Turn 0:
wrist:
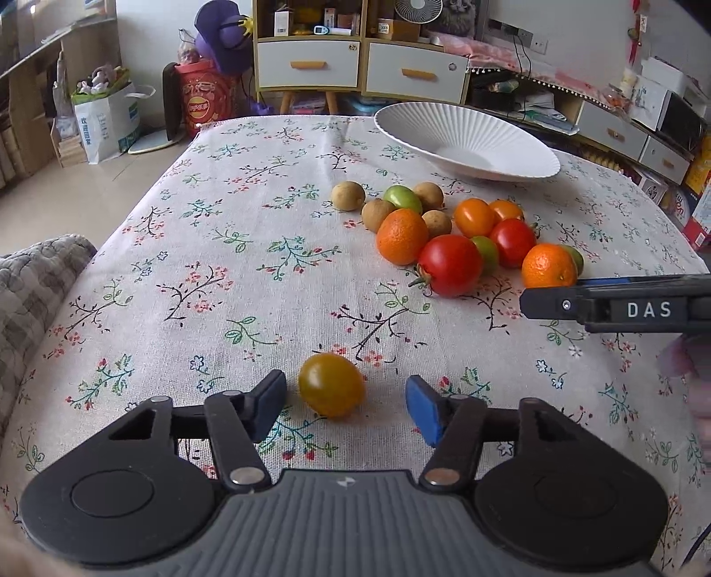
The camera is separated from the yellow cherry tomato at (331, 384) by 13.8 cm.
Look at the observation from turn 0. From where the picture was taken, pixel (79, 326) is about 17.2 cm away.
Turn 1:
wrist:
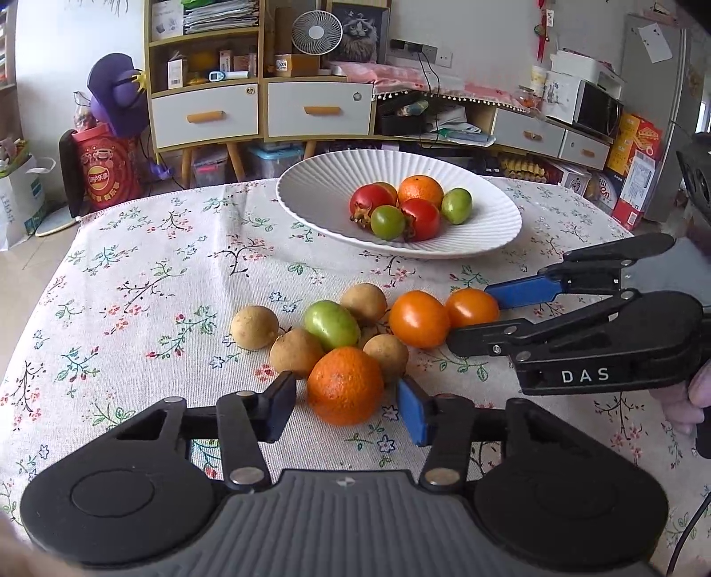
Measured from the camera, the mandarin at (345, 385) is 13.6 cm away.
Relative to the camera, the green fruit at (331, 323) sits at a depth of 17.3 cm.
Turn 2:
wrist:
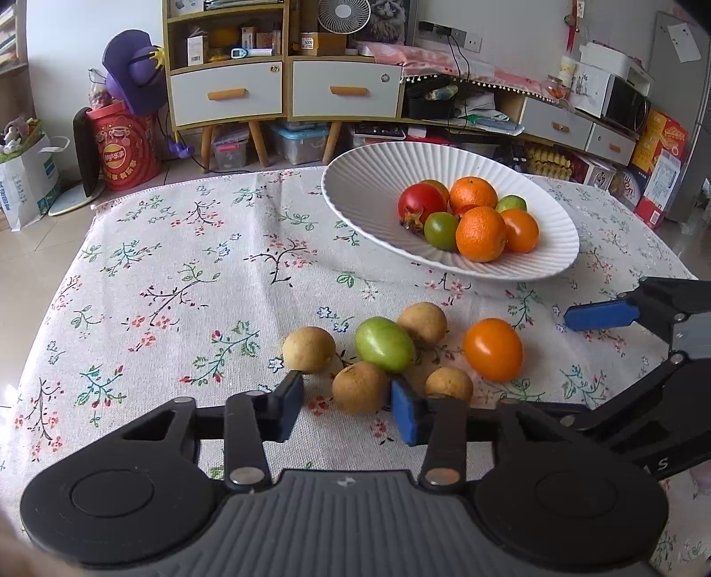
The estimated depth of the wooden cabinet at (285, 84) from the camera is 85.1 cm.
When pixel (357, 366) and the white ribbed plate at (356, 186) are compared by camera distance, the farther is the white ribbed plate at (356, 186).
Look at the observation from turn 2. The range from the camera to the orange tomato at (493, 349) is 15.7 cm.
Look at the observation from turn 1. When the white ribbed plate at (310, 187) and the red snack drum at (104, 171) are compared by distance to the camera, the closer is the white ribbed plate.
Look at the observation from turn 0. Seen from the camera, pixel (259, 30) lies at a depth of 82.4 cm.
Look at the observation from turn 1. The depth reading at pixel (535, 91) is 120.6 cm.
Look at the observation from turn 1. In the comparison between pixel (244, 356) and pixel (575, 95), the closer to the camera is pixel (244, 356).
